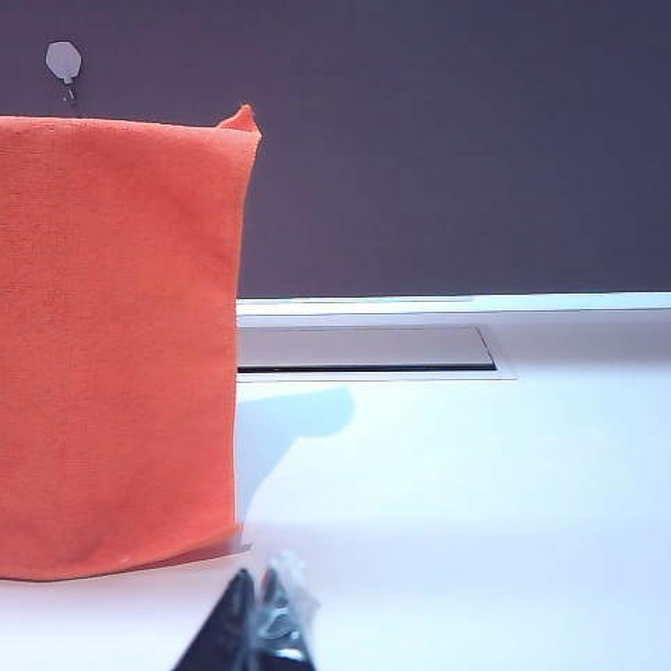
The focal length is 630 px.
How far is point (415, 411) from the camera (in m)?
0.484
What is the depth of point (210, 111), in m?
0.580
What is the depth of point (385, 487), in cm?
40.2
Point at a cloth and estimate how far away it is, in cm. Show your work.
Location: (52, 257)
Opposite edges: (62, 119), (62, 578)
Apparent size = 578 - 119 = 459 px
Actual size ≈ 23.8 cm
Depth = focal length × actual size / apparent size = 630 × 23.8 / 459 = 32.7 cm
